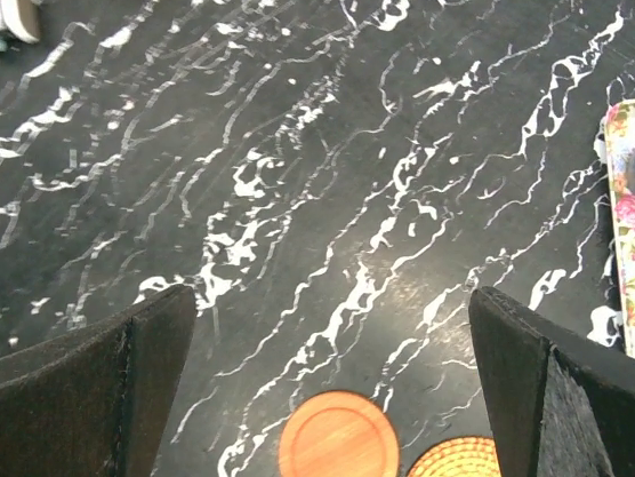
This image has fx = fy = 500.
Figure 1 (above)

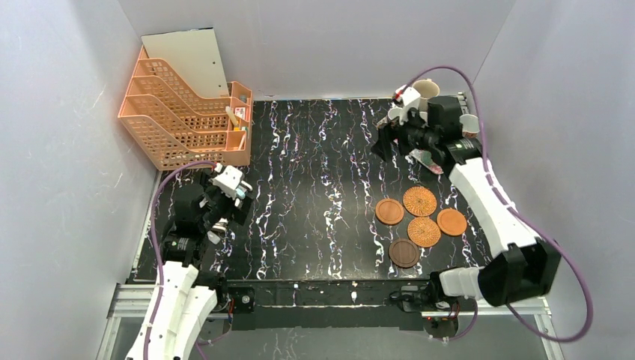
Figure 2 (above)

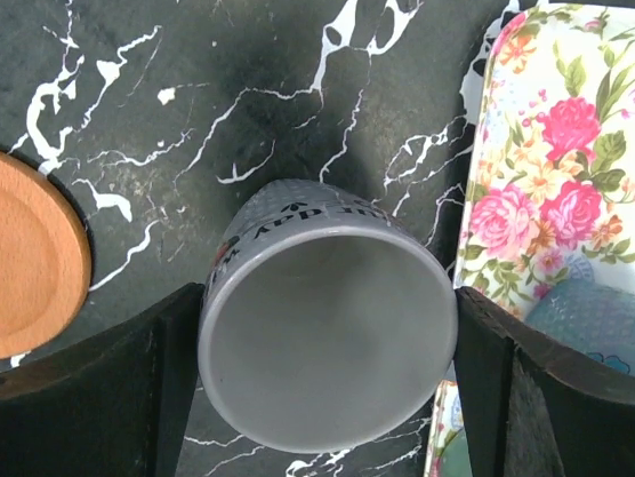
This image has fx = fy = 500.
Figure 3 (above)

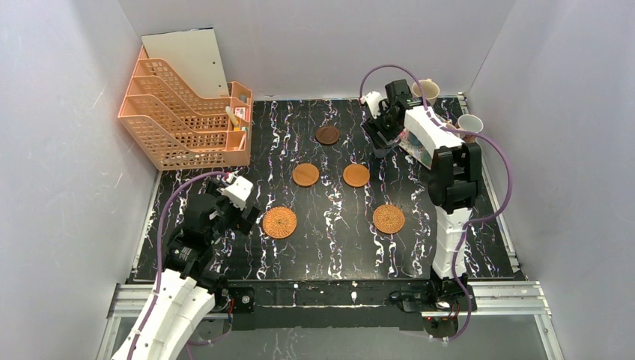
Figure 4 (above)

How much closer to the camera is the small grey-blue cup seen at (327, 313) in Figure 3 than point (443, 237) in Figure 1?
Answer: 0.215 m.
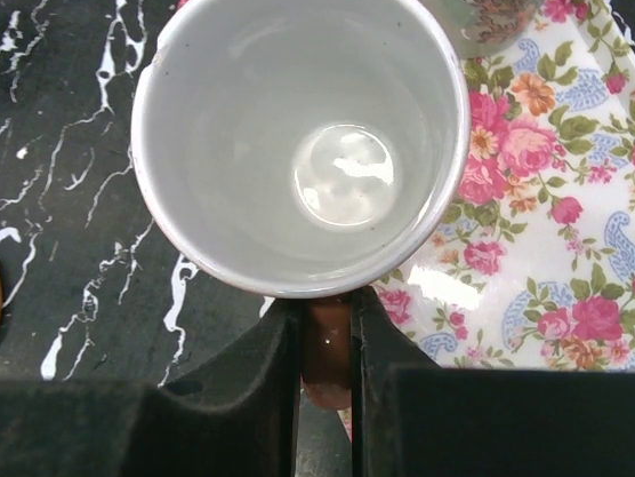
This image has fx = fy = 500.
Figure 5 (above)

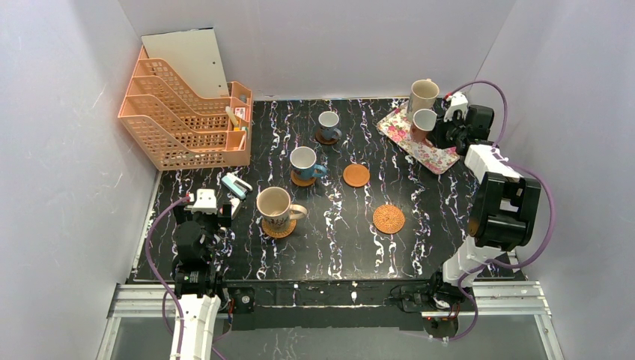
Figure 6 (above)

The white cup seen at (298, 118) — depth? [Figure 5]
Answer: About 0.155 m.
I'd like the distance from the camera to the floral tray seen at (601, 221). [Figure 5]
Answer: About 0.245 m.
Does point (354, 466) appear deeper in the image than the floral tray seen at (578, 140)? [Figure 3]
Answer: Yes.
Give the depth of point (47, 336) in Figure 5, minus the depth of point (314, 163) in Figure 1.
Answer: -0.134 m.
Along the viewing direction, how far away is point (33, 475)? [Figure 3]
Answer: About 0.068 m.
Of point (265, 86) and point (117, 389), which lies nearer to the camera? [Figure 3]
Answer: Point (117, 389).
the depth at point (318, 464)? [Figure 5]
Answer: About 0.251 m.
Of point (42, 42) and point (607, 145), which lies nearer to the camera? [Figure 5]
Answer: Point (607, 145).
